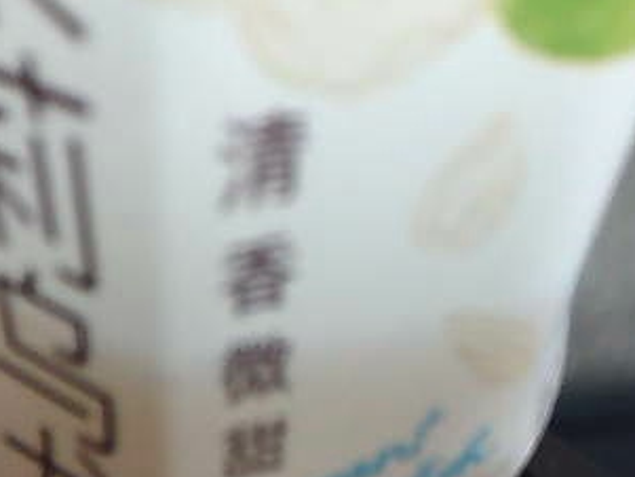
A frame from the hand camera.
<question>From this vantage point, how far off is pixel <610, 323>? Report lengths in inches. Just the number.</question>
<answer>12.7</answer>
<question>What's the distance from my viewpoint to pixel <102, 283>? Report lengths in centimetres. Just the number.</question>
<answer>5.3</answer>
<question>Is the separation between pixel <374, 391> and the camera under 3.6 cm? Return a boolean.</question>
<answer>false</answer>
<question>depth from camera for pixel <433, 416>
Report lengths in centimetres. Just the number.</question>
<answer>6.7</answer>
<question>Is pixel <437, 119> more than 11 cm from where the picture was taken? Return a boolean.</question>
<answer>false</answer>
